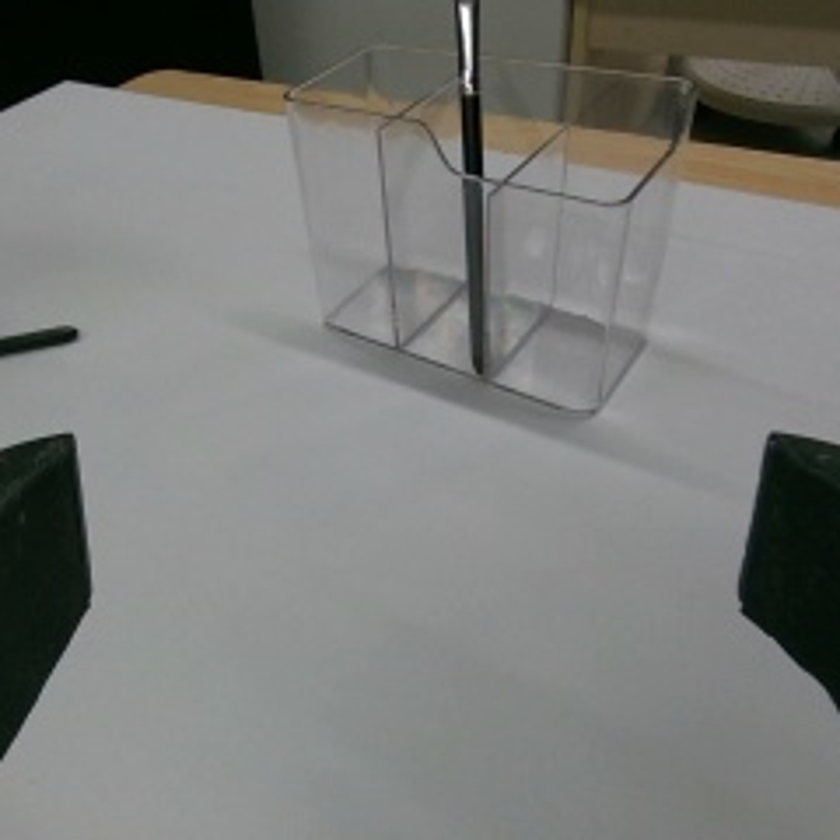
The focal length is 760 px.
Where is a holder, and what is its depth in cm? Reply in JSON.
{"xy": [586, 127], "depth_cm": 26.9}
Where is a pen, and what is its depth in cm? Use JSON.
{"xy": [50, 337], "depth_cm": 34.9}
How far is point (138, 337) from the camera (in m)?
0.349
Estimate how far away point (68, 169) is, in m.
0.500
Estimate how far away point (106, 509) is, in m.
0.272
